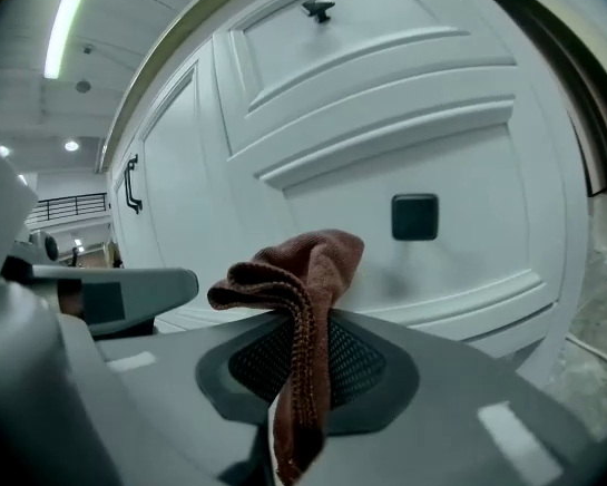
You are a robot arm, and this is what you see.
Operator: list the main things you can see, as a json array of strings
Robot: ["brown cloth", "grey gripper", "white cabinets", "dark square knob", "black handles", "ceiling lights", "railing"]
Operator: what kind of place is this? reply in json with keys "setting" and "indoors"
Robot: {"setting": "large room with white panelled cabinets", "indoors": true}
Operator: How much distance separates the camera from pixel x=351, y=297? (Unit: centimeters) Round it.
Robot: 14 cm
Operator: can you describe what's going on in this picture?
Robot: a grey gripper is holding a folded reddish-brown cloth in front of white panelled cabinets with dark knobs and handles. the view is wide and curved like a fisheye lens, and there's a big room with ceiling lights and a railing off to the left.
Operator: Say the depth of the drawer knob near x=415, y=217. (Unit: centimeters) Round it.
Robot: 9 cm
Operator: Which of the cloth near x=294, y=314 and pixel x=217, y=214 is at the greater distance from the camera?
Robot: pixel x=217, y=214
